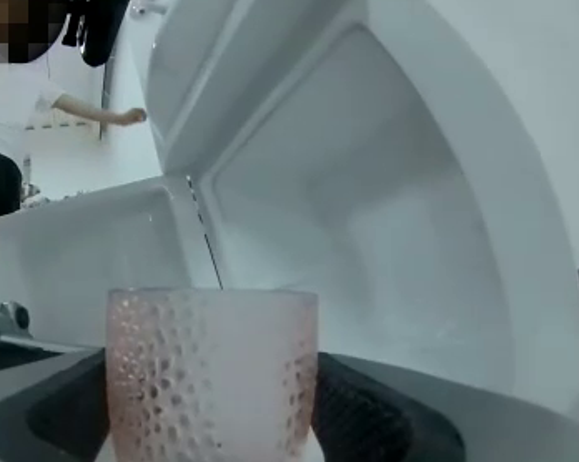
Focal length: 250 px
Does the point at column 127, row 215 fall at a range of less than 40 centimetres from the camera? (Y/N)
Y
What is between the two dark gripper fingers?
a pink textured cup
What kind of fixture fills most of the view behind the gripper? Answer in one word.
sink
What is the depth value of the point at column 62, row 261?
about 22.4 centimetres
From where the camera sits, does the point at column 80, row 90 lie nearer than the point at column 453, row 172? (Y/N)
N
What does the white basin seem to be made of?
ceramic or glossy plastic
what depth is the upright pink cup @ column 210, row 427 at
about 5.7 centimetres
